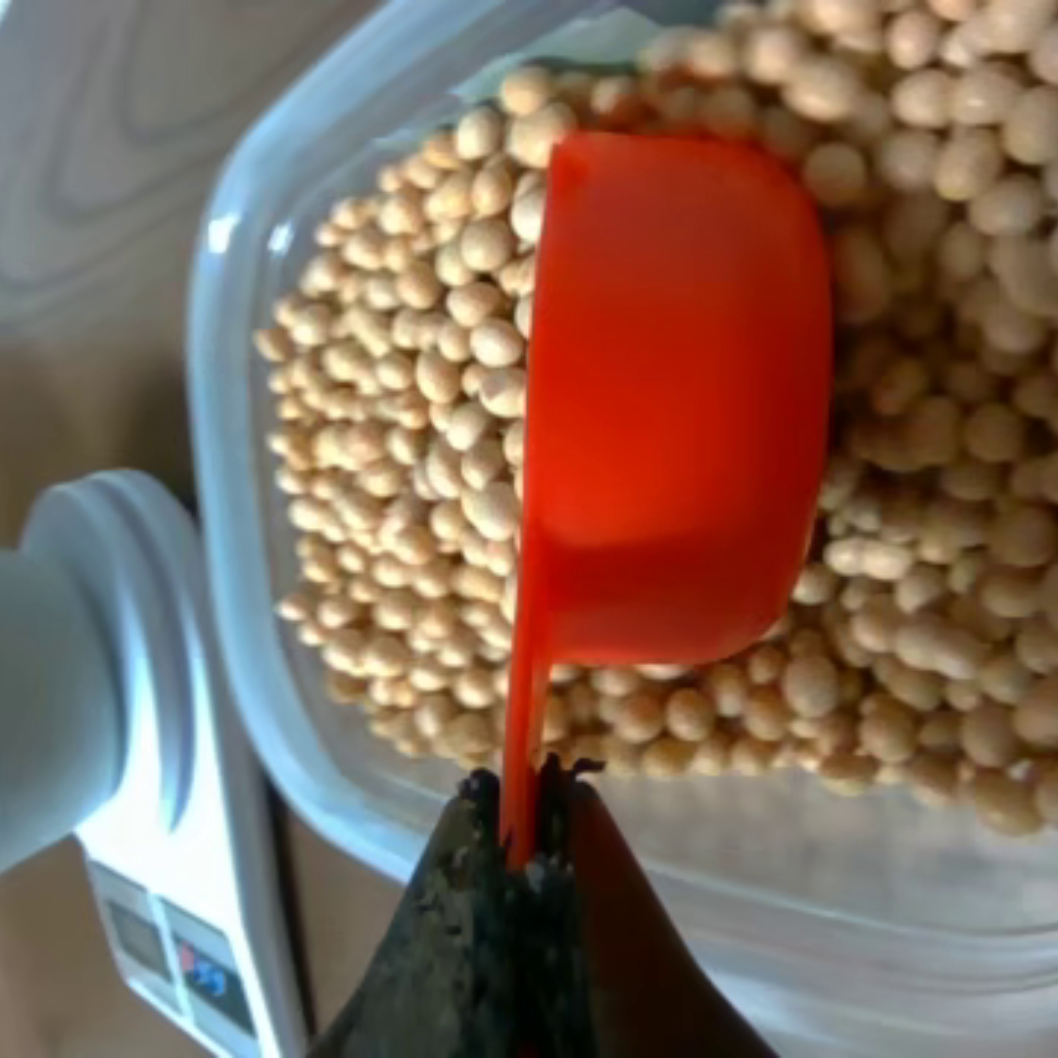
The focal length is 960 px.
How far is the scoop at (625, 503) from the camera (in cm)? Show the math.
Actual size ≈ 3.0 cm
Edge pixels: (523, 497), (811, 516)
Size in the image = √((811 - 523)² + (516 - 497)²) = 289 px
Distance from the camera = focal length × actual size / size in the image = 960 × 3.0 / 289 = 10.0 cm
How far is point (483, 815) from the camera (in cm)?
8.8
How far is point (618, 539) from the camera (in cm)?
9.5
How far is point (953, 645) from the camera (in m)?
0.107
